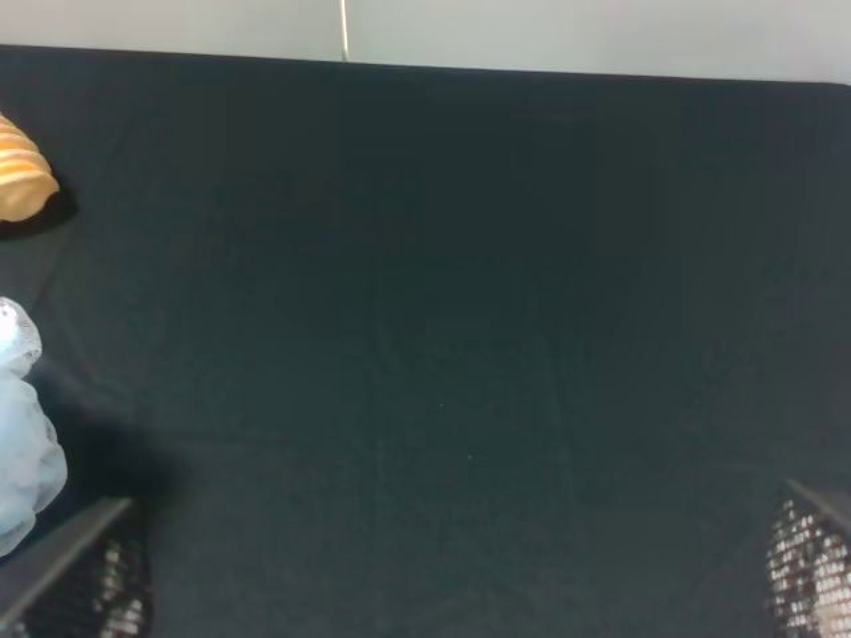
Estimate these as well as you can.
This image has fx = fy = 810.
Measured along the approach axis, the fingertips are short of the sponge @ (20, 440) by 0.202 meters.
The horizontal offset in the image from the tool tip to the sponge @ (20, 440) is 0.167 meters left.
